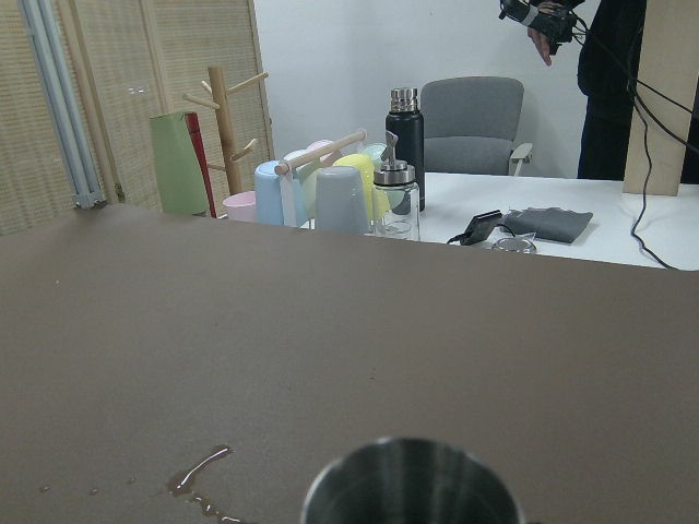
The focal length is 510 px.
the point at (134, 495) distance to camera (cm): 26.7
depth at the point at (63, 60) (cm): 70.6
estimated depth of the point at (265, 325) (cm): 41.8
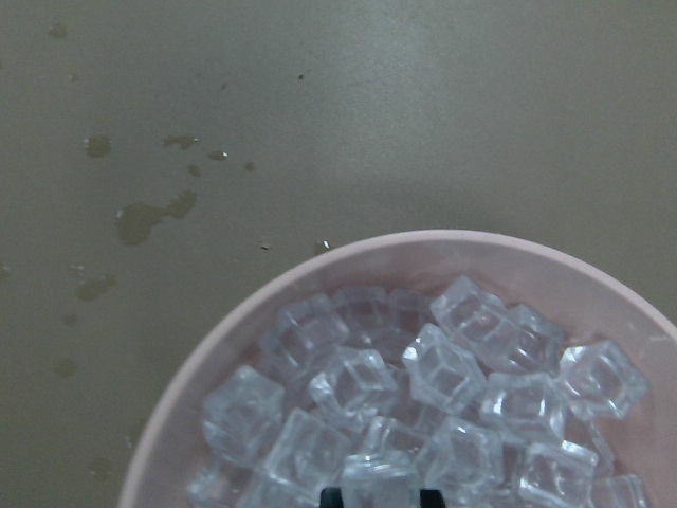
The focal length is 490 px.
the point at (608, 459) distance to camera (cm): 18.4
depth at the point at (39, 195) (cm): 24.8
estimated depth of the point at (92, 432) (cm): 23.1
